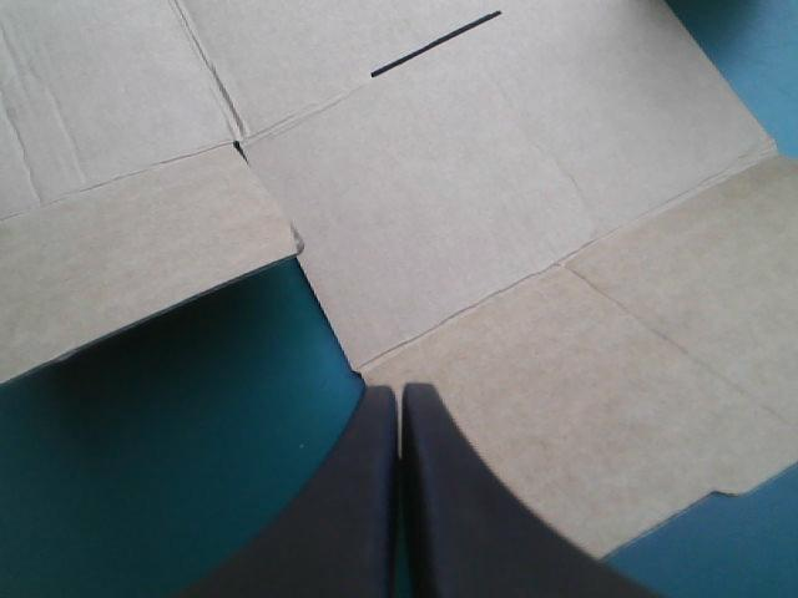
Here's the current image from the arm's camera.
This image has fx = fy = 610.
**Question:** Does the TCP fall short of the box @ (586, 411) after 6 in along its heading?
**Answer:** no

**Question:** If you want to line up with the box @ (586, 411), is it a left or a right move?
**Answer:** right

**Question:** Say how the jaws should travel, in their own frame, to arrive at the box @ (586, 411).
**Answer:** right by 2.5 in, then down by 1.8 in, then forward by 2.9 in

